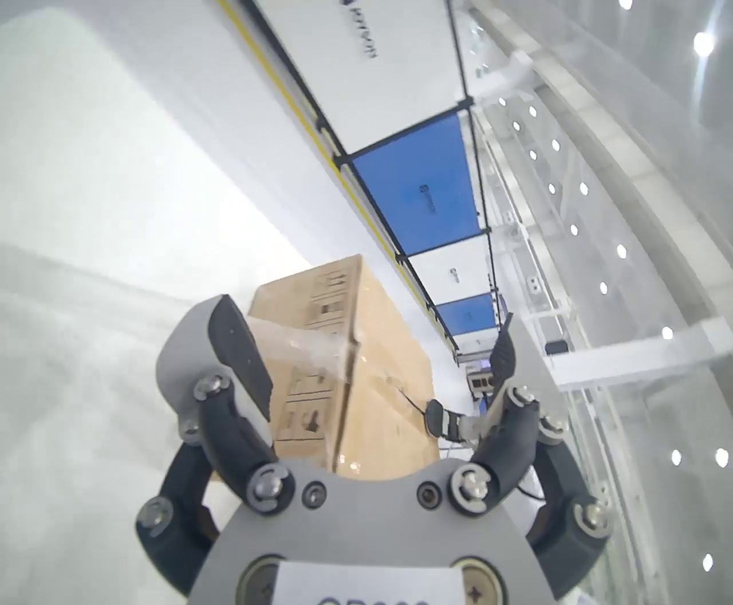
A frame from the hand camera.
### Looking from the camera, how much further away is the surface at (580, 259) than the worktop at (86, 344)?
about 517 cm

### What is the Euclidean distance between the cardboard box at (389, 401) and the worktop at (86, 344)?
about 28 cm

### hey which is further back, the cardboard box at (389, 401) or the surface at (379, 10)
the surface at (379, 10)

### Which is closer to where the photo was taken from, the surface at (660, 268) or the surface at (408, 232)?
the surface at (408, 232)

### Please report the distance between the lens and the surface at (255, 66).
about 165 cm

